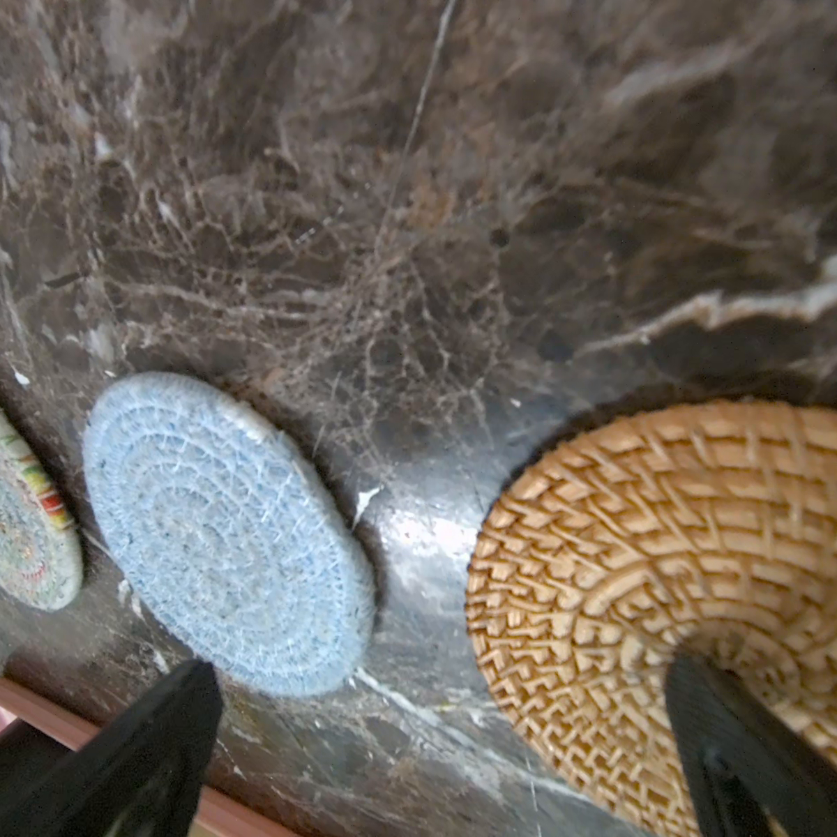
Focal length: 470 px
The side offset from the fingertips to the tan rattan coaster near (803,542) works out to 58 millimeters right.
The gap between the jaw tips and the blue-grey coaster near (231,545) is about 77 millimeters.
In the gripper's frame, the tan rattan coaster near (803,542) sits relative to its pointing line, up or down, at 37 millimeters up.
